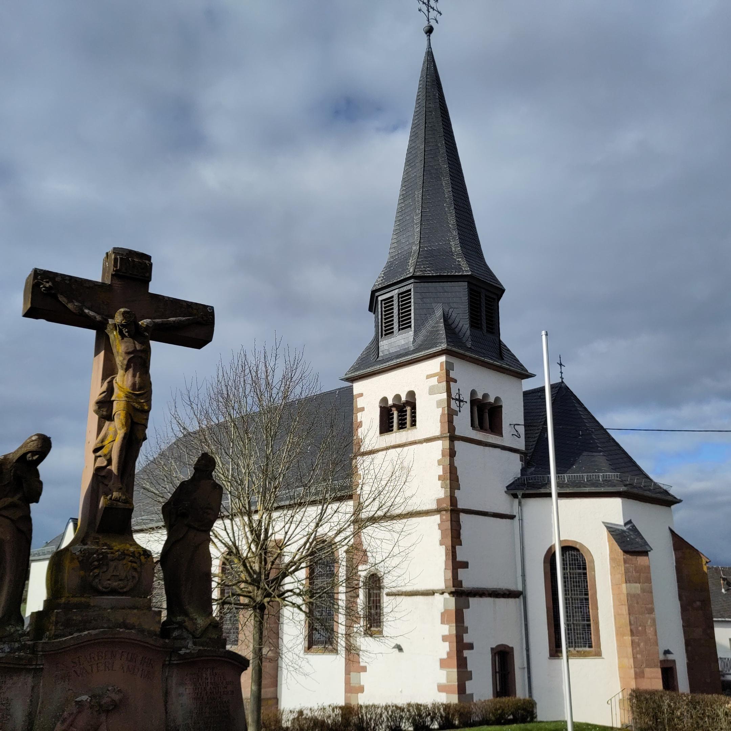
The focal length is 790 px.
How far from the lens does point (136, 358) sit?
7133mm

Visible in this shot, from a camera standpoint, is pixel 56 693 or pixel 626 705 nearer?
pixel 56 693

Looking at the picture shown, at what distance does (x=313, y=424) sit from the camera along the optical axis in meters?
21.0

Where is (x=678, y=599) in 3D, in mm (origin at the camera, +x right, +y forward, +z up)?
(9370, 23594, -7001)

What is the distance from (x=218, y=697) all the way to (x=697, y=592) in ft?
69.1

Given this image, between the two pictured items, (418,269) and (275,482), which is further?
(418,269)

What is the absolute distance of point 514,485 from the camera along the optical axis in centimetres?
2391

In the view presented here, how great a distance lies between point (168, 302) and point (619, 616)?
1801 centimetres

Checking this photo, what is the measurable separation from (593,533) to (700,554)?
4095mm

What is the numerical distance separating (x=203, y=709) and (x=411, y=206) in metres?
23.5

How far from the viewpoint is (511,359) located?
26031mm

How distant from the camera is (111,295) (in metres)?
7.61

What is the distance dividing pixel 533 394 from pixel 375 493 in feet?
28.8

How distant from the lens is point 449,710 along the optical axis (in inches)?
768

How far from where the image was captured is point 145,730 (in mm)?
5938

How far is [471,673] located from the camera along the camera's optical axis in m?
20.8

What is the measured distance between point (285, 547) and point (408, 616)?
17.1 feet

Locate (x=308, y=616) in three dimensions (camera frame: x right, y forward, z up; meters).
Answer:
(-1.28, 17.64, -5.61)

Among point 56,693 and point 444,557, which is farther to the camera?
point 444,557

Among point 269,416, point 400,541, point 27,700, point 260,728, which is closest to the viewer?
point 27,700

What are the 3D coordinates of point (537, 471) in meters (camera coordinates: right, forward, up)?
(5.33, 24.38, -3.28)

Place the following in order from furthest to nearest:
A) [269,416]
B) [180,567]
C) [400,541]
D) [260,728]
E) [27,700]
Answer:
[400,541] > [269,416] > [260,728] > [180,567] > [27,700]

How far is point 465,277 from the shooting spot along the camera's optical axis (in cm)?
2522
